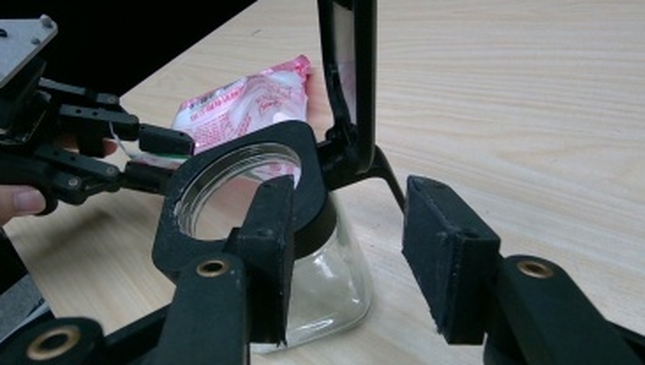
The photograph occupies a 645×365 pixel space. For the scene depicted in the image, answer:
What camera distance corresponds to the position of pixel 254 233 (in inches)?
2.90

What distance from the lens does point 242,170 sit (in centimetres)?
18.8

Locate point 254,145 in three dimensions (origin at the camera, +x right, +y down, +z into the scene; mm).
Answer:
(-32, -18, 182)

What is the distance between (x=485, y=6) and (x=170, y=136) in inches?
12.85

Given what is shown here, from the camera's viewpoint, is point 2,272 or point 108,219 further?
point 2,272

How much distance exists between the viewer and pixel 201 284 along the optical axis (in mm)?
65

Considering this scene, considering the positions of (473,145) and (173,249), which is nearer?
(173,249)

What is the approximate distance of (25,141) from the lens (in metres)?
0.229

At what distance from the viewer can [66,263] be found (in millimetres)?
302

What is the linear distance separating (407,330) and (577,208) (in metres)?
0.108

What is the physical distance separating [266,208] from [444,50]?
0.313 metres

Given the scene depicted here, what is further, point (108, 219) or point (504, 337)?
point (108, 219)

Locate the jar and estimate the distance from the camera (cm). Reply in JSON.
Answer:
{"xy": [332, 279], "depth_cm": 20.8}

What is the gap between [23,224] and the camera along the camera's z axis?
36.6 cm

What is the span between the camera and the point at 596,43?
0.287 m

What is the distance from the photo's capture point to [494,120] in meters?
0.262

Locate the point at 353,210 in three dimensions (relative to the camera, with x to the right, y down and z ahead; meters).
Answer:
(0.019, 0.018, 0.243)
